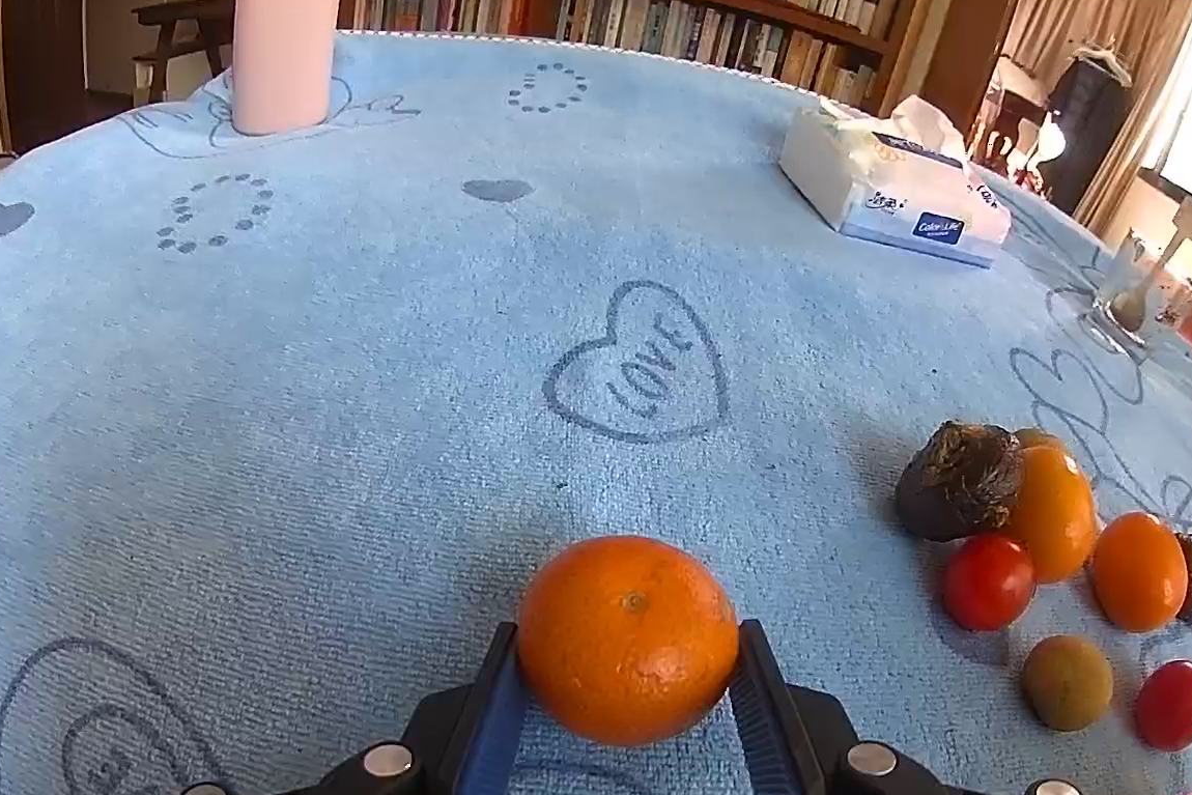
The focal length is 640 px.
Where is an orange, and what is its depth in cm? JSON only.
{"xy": [626, 626], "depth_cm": 9.9}
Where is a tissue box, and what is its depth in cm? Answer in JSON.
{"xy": [862, 200], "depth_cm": 29.4}
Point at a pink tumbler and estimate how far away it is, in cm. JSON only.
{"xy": [286, 75], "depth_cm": 27.3}
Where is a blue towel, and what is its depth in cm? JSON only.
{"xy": [195, 453], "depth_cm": 13.8}
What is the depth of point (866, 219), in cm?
30.2
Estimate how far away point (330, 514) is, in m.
0.139
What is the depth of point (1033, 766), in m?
0.129
